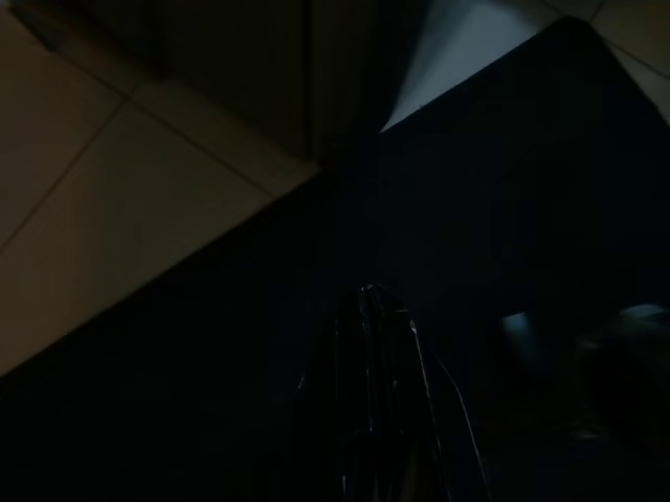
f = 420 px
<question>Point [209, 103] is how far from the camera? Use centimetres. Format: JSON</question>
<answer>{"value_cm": 76.5}</answer>
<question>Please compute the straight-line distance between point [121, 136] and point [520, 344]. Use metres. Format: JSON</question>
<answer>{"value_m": 0.772}</answer>
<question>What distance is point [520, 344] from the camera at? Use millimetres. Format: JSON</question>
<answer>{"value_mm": 646}</answer>
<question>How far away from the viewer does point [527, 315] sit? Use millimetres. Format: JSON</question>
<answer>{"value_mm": 671}</answer>
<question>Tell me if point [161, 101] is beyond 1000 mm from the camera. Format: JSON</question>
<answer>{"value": false}</answer>
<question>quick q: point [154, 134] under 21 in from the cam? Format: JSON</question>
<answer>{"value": false}</answer>
